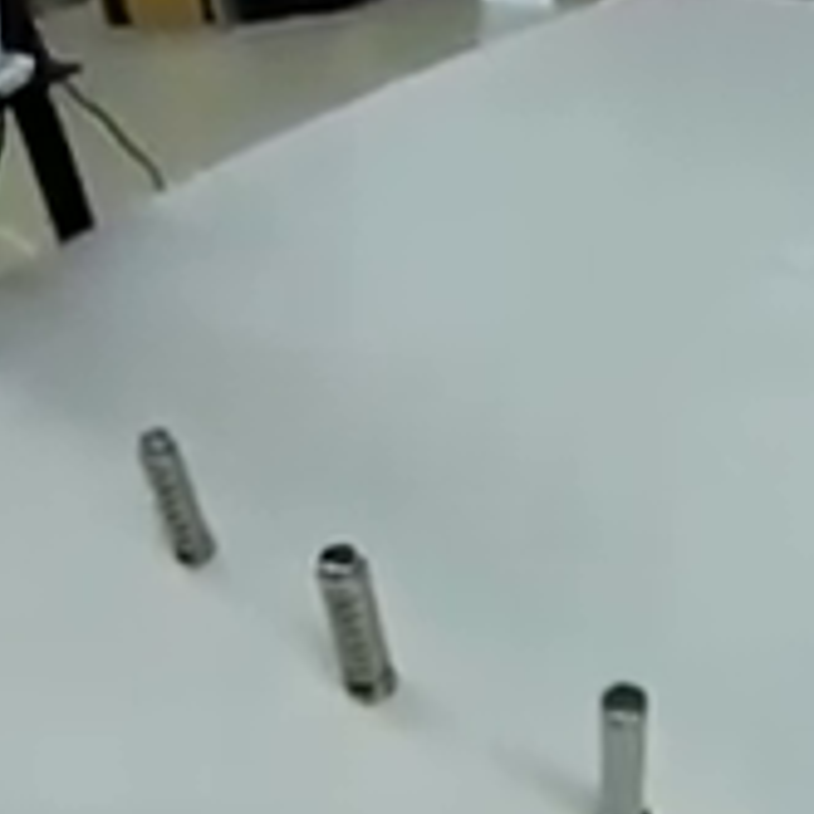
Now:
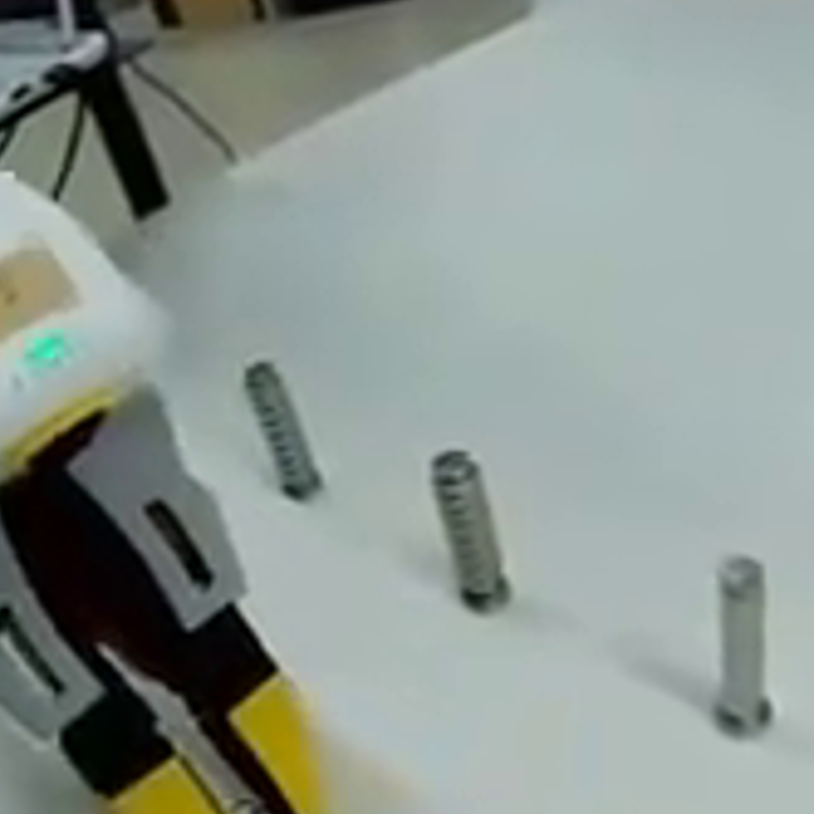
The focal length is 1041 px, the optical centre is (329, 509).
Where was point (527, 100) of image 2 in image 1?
[459, 140]
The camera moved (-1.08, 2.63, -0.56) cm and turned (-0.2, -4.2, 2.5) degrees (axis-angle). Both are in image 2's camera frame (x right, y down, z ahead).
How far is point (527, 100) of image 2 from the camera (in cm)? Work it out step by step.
In image 1: (459, 140)
Lens distortion: too large to triangulate
Estimated depth ≈ 73.3 cm
